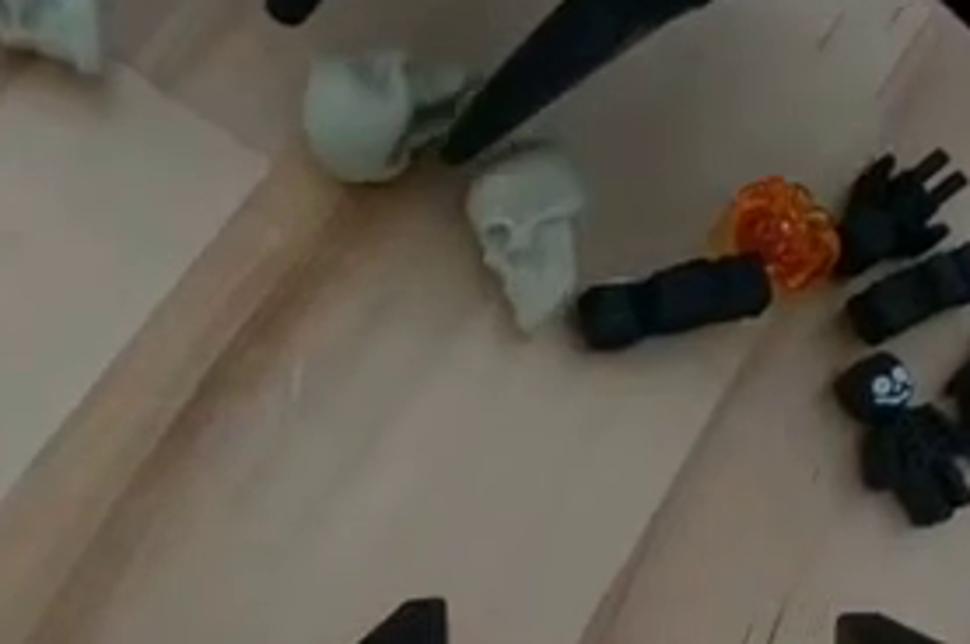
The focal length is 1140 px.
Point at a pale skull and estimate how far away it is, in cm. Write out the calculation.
Location: (530, 194)
Endpoints: (503, 162), (570, 297)
Size in pixels = √((570 − 503)² + (297 − 162)²) = 151 px
Physical size ≈ 2.6 cm
Depth = focal length × physical size / size in pixels = 1140 × 2.6 / 151 = 19.6 cm
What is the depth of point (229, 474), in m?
0.191
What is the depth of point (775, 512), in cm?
21.9
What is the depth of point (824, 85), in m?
0.244
